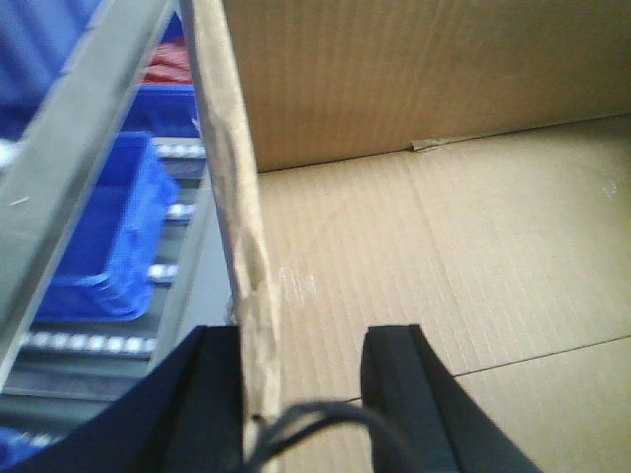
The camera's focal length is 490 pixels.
**Which has the lower depth value, pixel (x=542, y=17) or pixel (x=214, y=101)?**
Pixel (x=214, y=101).

**Give the depth of pixel (x=240, y=146) relative to the camera. Give it in millimeters.**
96 mm.

**Estimate the real-world distance between pixel (x=371, y=392) and pixel (x=240, y=146). Give it in millimeters.**
53 mm.

**What depth does the camera see pixel (x=371, y=378) at, in millimeters?**
90 mm.

**What distance separates pixel (x=371, y=392) from the camera, in millimeters?**
89 mm.

**Give me the range from the camera to pixel (x=218, y=187). Give it in millimeters.**
98 mm.

**How far into the scene is pixel (x=240, y=344), counting from the camera, in millimeters?**
92 mm.

